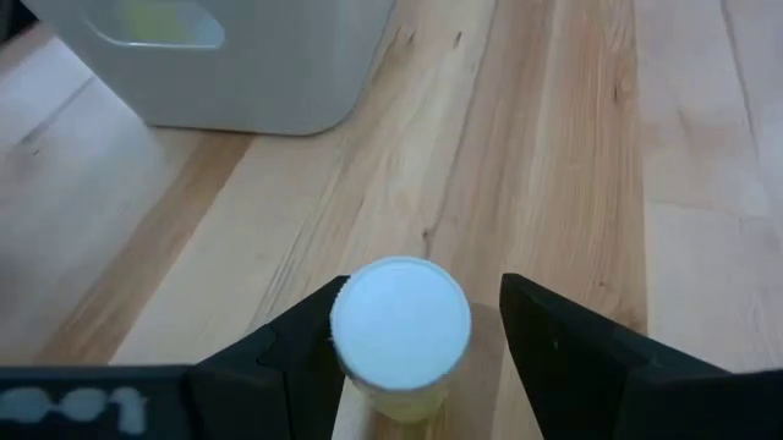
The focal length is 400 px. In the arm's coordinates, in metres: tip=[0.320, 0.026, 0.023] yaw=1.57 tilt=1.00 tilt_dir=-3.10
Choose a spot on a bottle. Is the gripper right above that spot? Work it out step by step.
Bottle: pixel (400, 324)
Going straight down, the gripper lands at: (430, 340)
Offset right in the image ≈ -0.007 m
Offset up in the image ≈ -0.019 m (measured in the arm's xy plane; from this camera angle, the point appears above the landing spot)
Image right, in the arm's axes = (cos(yaw), sin(yaw)) = (cos(1.57), sin(1.57)) = (0.001, 1.000)
Image up, in the arm's axes = (-sin(yaw), cos(yaw)) = (-1.000, 0.001)
Move = offset right × image right + offset up × image up = -0.007 × (0.001, 1.000) + (-0.019) × (-1.000, 0.001) = (0.019, -0.007) m
Goal = tip + move = (0.320, 0.026) + (0.019, -0.007) = (0.339, 0.019) m
Distance to move = √(0.019² + (-0.007)²) = 0.02025 m
Lined up (within 0.02 m)? 0.02025 ≥ 0.02, so no
